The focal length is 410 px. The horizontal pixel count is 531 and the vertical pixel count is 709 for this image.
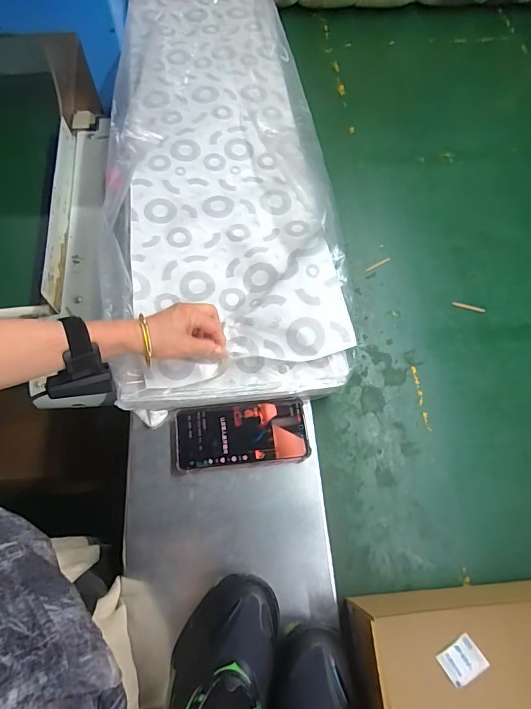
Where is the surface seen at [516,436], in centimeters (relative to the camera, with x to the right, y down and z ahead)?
(33.7, 11.0, 57.0)

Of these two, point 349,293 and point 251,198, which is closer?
point 349,293

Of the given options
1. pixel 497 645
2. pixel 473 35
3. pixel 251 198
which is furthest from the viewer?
pixel 473 35

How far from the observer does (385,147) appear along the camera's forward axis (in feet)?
2.59

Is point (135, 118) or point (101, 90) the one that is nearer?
point (135, 118)

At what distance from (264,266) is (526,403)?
1.352ft

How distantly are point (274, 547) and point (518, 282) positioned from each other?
21.91 inches

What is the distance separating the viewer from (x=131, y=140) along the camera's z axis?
0.65 metres

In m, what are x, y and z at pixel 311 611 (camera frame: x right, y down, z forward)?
(0.049, 0.281, 0.452)

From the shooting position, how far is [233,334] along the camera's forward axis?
531 mm

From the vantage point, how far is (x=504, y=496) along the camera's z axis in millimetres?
540

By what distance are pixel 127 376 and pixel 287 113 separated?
20.90 inches

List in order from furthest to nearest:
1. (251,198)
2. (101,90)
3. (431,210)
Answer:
(101,90), (431,210), (251,198)

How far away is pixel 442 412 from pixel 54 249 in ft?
2.18

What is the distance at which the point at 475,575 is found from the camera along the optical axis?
502 millimetres

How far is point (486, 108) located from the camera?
2.806 feet

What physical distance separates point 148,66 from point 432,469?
2.798 feet

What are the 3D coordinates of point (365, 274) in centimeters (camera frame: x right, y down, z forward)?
(15.9, -13.1, 66.7)

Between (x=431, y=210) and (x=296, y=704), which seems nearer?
(x=296, y=704)

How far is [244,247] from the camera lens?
588 millimetres

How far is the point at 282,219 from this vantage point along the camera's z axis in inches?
24.43

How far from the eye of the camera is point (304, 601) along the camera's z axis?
0.46 metres

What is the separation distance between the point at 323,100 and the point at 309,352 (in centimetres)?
61.8
